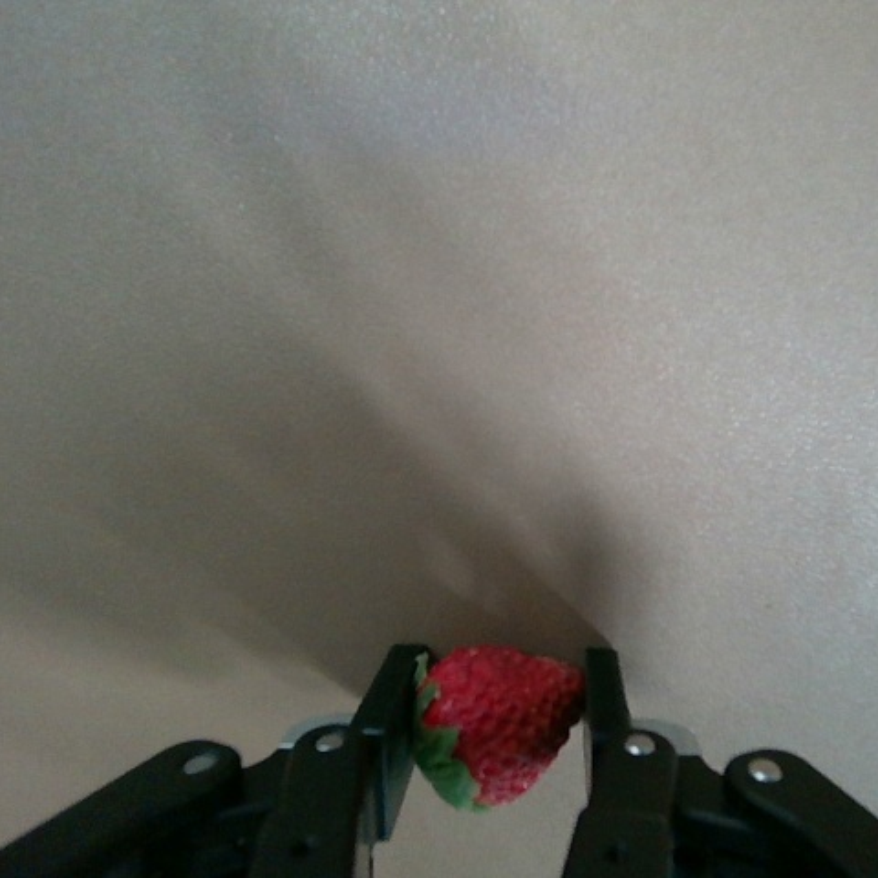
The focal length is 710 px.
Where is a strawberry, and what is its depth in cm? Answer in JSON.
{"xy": [498, 708], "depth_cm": 13.5}
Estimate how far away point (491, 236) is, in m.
0.13
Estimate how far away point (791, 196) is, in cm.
12.6
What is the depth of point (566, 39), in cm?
12.0
